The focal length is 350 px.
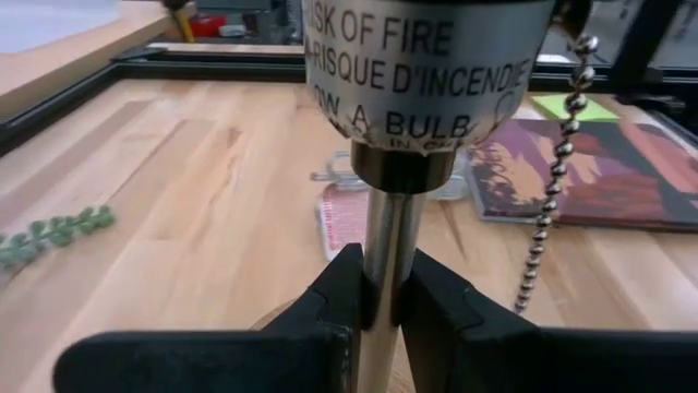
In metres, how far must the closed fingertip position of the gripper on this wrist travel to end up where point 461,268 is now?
0.139

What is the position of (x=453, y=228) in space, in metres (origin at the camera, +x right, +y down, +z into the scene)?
(0.075, 0.023, 0.260)

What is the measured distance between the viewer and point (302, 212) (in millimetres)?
279

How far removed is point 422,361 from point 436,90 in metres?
0.058

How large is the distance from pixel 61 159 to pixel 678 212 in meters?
0.517

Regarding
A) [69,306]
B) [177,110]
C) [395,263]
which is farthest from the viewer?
[177,110]

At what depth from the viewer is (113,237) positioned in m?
0.249

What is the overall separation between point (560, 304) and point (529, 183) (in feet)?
0.347

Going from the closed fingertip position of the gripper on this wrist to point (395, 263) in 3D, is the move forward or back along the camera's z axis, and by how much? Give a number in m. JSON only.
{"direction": "back", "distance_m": 0.030}

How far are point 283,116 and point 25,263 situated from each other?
0.258 meters

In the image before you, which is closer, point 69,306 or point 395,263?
point 395,263

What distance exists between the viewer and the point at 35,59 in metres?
0.441

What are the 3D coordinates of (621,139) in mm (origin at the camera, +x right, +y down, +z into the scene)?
(261, -57, 337)

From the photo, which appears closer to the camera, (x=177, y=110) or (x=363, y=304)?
(x=363, y=304)

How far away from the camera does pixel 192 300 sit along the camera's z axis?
0.703 ft

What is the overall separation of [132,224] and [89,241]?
0.028m

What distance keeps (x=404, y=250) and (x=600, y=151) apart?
0.329 m

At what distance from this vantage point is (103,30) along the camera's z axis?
21.79 inches

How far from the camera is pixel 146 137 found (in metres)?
0.352

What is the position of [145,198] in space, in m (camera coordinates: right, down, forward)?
(-0.166, 0.000, 0.282)

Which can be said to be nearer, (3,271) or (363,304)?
(363,304)

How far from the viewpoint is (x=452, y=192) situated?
0.291m

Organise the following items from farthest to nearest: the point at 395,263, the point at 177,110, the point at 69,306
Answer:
the point at 177,110 → the point at 69,306 → the point at 395,263

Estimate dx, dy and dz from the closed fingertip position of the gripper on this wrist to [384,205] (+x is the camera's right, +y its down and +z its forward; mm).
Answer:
(-3, -17, -35)

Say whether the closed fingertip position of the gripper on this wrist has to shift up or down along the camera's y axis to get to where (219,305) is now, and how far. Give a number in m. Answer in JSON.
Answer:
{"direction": "down", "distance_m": 0.046}

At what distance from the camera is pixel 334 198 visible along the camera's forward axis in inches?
11.30

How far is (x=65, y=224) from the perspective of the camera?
253mm
